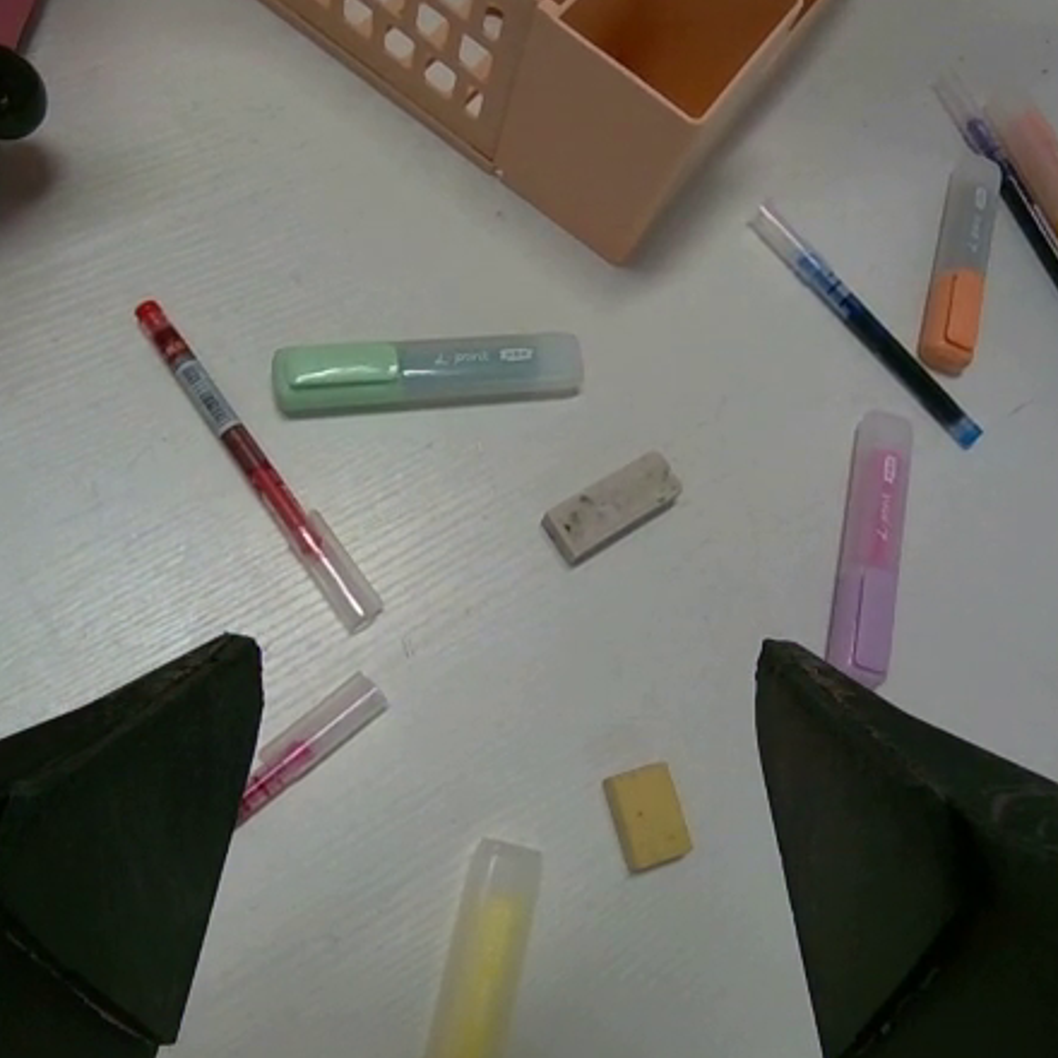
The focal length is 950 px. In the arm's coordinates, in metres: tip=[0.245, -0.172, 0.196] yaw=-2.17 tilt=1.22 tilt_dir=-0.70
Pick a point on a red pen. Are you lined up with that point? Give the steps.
Red pen: at (306, 532)
Where the gripper would land if lowered vertically: (384, 773)
Error right in the picture ~ -0.032 m
Error up in the picture ~ 0.082 m
Picture right, in the arm's axes = (cos(yaw), sin(yaw)) = (cos(-2.17), sin(-2.17)) = (-0.564, -0.826)
Picture up, in the arm's axes = (-sin(yaw), cos(yaw)) = (0.826, -0.564)
Move = error right * picture right + error up * picture up = -0.032 * (-0.564, -0.826) + 0.082 * (0.826, -0.564) = (0.086, -0.020) m
New position = tip + move = (0.245, -0.172) + (0.086, -0.020) = (0.331, -0.192) m
Distance to move = sqrt(0.086**2 + (-0.020)**2) = 0.088 m
Lined up (within 0.02 m)? 0.088 >= 0.02, so no
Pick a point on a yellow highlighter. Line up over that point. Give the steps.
Yellow highlighter: at (477, 991)
Where the gripper would land if lowered vertically: (384, 773)
Error right in the picture ~ 0.032 m
Error up in the picture ~ -0.069 m
Picture right, in the arm's axes = (cos(yaw), sin(yaw)) = (cos(-2.17), sin(-2.17)) = (-0.564, -0.826)
Picture up, in the arm's axes = (-sin(yaw), cos(yaw)) = (0.826, -0.564)
Move = error right * picture right + error up * picture up = 0.032 * (-0.564, -0.826) + (-0.069) * (0.826, -0.564) = (-0.075, 0.012) m
New position = tip + move = (0.245, -0.172) + (-0.075, 0.012) = (0.170, -0.160) m
Distance to move = sqrt((-0.075)**2 + 0.012**2) = 0.076 m
Lined up before moving (within 0.02 m)? 0.076 >= 0.02, so no
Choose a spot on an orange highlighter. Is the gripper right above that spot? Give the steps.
Orange highlighter: at (953, 311)
Where the gripper would land if lowered vertically: (384, 773)
Error right in the picture ~ 0.240 m
Error up in the picture ~ 0.206 m
Picture right, in the arm's axes = (cos(yaw), sin(yaw)) = (cos(-2.17), sin(-2.17)) = (-0.564, -0.826)
Picture up, in the arm's axes = (-sin(yaw), cos(yaw)) = (0.826, -0.564)
Move = error right * picture right + error up * picture up = 0.240 * (-0.564, -0.826) + 0.206 * (0.826, -0.564) = (0.035, -0.314) m
New position = tip + move = (0.245, -0.172) + (0.035, -0.314) = (0.280, -0.486) m
Distance to move = sqrt(0.035**2 + (-0.314)**2) = 0.316 m
Lined up (within 0.02 m)? 0.316 >= 0.02, so no
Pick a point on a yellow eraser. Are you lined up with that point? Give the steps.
Yellow eraser: at (643, 799)
Where the gripper would land if lowered vertically: (384, 773)
Error right in the picture ~ 0.089 m
Error up in the picture ~ -0.007 m
Picture right, in the arm's axes = (cos(yaw), sin(yaw)) = (cos(-2.17), sin(-2.17)) = (-0.564, -0.826)
Picture up, in the arm's axes = (-sin(yaw), cos(yaw)) = (0.826, -0.564)
Move = error right * picture right + error up * picture up = 0.089 * (-0.564, -0.826) + (-0.007) * (0.826, -0.564) = (-0.056, -0.070) m
New position = tip + move = (0.245, -0.172) + (-0.056, -0.070) = (0.189, -0.242) m
Distance to move = sqrt((-0.056)**2 + (-0.070)**2) = 0.090 m
Lined up (within 0.02 m)? 0.090 >= 0.02, so no
